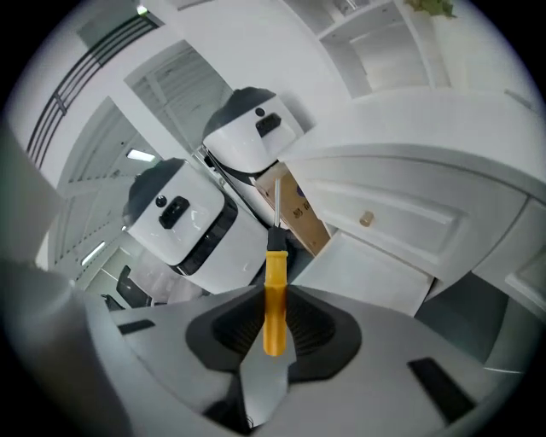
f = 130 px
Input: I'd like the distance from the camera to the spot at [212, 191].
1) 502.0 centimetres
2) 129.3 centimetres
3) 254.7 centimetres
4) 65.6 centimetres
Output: 4)
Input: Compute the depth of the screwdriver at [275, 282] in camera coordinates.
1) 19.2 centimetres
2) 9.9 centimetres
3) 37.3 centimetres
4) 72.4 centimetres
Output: 2)
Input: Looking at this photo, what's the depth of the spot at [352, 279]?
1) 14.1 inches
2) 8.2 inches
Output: 1)
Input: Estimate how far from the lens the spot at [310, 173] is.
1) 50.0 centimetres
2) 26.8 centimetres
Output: 2)
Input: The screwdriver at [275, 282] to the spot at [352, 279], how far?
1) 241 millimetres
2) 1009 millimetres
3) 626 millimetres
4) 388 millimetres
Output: 4)
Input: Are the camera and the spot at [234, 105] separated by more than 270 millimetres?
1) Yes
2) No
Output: 1)
